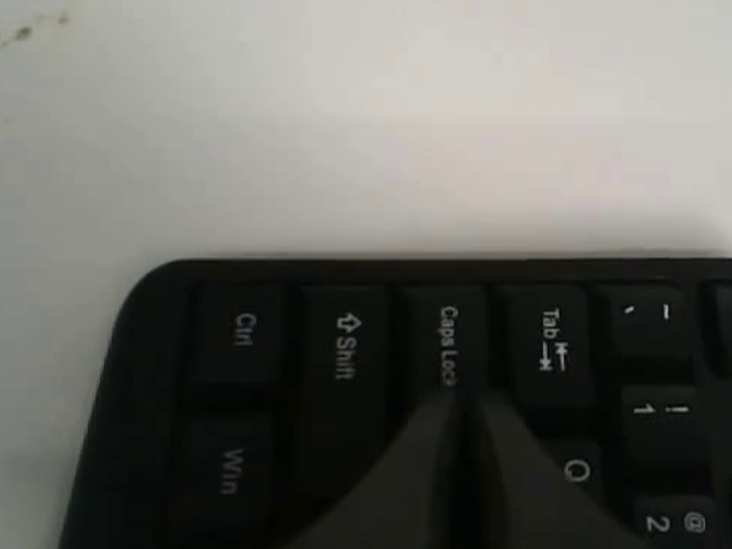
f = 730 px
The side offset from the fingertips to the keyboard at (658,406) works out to 4 centimetres right.
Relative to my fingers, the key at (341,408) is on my left.
